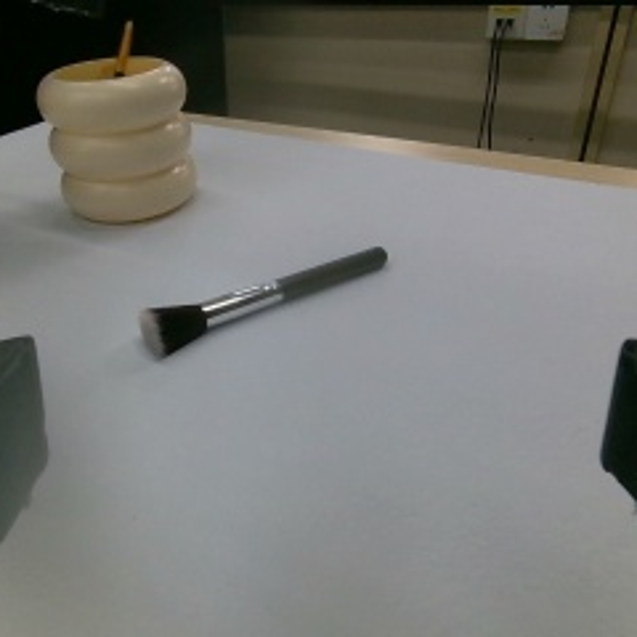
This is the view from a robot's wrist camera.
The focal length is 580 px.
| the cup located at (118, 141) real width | 0.096 m |
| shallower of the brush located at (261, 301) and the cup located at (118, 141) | the brush |
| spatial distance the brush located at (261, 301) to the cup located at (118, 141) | 0.163 m |
